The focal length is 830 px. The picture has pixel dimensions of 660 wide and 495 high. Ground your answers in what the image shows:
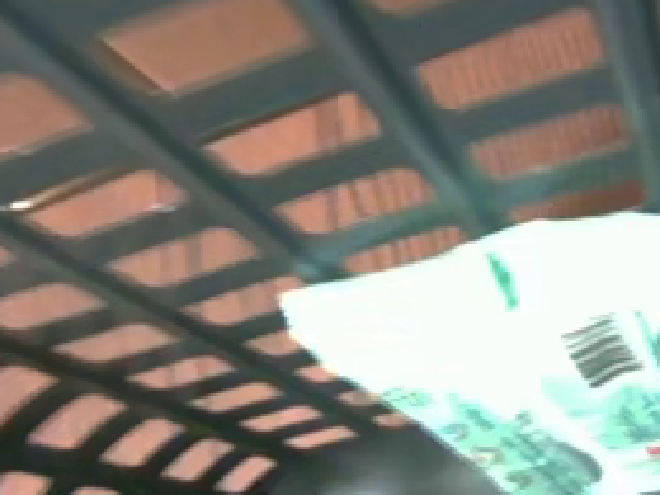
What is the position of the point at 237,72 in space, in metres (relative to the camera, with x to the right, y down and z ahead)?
(-0.012, -0.023, 0.119)

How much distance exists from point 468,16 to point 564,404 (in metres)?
0.094

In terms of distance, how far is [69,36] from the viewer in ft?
0.371

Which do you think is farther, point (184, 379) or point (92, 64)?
point (184, 379)

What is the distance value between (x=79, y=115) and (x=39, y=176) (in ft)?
0.058

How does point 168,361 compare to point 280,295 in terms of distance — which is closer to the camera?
point 280,295

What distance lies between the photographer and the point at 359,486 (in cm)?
27.7

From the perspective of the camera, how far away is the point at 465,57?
11.5 centimetres

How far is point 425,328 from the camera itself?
6.39 inches

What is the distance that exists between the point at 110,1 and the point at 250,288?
0.076 meters

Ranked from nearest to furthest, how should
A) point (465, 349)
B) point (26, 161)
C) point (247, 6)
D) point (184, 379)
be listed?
point (247, 6)
point (26, 161)
point (465, 349)
point (184, 379)

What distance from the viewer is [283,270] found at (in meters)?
0.167

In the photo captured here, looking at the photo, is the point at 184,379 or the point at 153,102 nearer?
the point at 153,102

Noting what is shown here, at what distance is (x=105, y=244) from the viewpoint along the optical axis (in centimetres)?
15.7

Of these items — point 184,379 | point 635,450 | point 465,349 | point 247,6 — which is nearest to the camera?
point 247,6

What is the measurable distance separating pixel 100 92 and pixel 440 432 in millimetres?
107

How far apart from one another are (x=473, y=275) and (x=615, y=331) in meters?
0.029

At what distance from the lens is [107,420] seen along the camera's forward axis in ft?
0.745

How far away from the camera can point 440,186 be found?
0.143 metres

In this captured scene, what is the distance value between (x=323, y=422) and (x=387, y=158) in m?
0.135

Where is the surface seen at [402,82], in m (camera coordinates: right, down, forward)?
(0.011, -0.023, 0.119)

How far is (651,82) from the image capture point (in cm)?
11.8

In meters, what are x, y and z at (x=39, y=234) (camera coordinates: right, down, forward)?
(-0.048, -0.002, 0.154)
